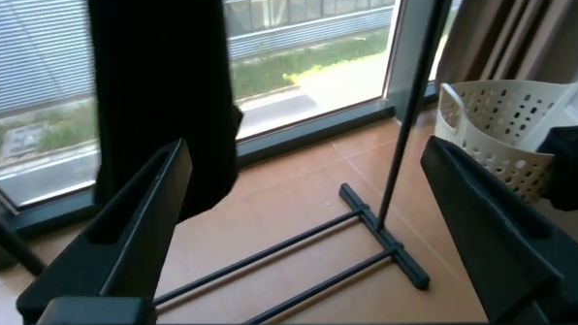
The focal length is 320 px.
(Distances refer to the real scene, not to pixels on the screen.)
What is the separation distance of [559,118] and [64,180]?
1788mm

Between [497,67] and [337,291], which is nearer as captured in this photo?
[337,291]

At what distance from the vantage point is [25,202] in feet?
3.912

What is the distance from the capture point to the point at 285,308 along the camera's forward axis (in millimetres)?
841

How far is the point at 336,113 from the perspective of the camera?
143.6 cm

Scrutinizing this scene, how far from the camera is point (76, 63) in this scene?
1.003 meters

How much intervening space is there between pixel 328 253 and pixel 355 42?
0.887m

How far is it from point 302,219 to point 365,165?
0.359 metres

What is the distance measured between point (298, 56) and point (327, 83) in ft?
0.683

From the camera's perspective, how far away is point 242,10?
42.13 inches

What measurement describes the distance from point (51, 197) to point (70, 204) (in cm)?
9.8

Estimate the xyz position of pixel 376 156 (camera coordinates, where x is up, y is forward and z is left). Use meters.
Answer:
(0.025, 1.285, -0.356)

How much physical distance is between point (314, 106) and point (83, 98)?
0.909m

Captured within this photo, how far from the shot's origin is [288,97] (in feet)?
4.490

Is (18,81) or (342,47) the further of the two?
(342,47)

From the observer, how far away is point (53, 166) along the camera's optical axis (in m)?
1.182

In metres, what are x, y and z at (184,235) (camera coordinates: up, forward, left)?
(-0.244, 1.054, 0.350)

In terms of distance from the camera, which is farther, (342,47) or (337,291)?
(342,47)

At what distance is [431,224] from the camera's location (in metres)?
1.024

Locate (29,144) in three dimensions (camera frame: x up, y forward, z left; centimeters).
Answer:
(6.6, 109.7, 92.3)

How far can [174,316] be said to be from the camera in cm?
86.2
